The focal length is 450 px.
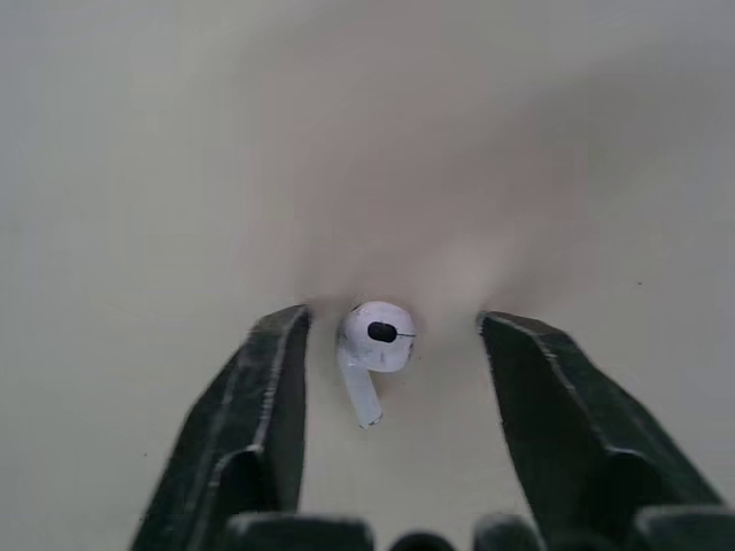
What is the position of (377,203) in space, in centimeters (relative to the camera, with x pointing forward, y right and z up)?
(9.9, 0.2, 1.6)

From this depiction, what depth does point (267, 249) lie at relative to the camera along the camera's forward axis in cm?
10.2

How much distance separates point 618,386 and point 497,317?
0.034m

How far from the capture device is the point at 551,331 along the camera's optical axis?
0.285 ft

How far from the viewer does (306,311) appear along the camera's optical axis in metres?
0.104

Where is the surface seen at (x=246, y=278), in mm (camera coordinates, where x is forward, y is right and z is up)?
(104, -28, 0)

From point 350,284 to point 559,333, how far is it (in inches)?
1.80

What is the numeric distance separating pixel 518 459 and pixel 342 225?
61 mm

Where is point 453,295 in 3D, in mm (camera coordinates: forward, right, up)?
(104, 19, -4)

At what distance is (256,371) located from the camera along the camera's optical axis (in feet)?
0.239

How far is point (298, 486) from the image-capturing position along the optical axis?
7.8 centimetres

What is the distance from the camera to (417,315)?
10.5 cm

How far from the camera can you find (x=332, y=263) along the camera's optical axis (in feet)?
0.338

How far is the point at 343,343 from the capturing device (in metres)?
0.101

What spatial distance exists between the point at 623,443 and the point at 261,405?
2.02 inches

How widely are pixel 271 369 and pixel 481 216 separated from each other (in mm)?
55

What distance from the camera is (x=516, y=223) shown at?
9.8cm
